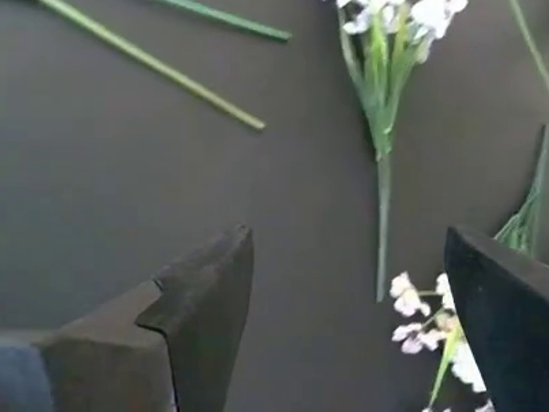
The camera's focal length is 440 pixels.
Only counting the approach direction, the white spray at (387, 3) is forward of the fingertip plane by 13.2 inches.
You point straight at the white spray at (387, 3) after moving 2.2 inches to the right and 2.4 inches up.
